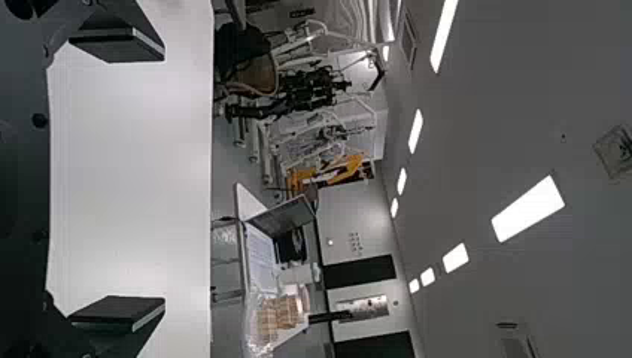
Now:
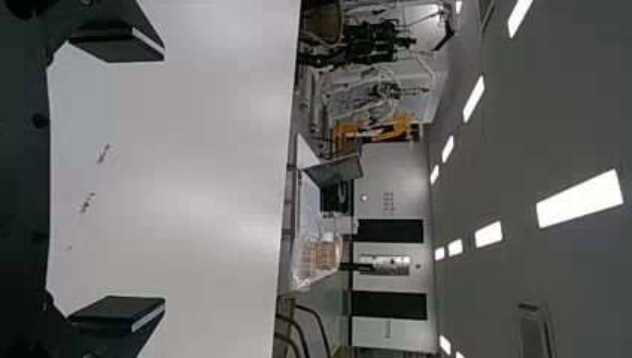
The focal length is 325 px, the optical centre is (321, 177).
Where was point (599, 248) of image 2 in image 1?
[556, 252]
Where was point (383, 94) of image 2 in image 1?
[330, 137]
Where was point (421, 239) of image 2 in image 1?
[393, 274]
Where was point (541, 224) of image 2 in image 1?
[501, 238]
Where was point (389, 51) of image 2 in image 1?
[328, 95]
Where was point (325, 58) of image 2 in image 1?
[267, 109]
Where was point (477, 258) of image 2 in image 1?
[451, 284]
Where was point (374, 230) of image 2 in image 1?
[346, 273]
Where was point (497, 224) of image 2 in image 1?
[461, 246]
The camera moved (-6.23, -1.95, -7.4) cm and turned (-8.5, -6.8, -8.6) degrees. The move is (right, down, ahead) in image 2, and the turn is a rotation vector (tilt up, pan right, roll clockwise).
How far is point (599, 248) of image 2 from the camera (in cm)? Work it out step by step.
Same point in image 1: (556, 252)
Lens distortion: small
Without the rotation = (556, 252) rotated by (8.5, 6.8, 8.6) degrees = (599, 247)
Shift in y = 247 - 248 = -1 px, too small to triangulate
Depth by eye: about 255.3 cm
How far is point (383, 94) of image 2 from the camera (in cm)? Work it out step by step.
Same point in image 1: (330, 137)
Lens distortion: small
Without the rotation = (330, 137) rotated by (8.5, 6.8, 8.6) degrees = (380, 91)
Shift in x = 380 - 383 = -3 px, too small to triangulate
Depth by eye: about 434.5 cm
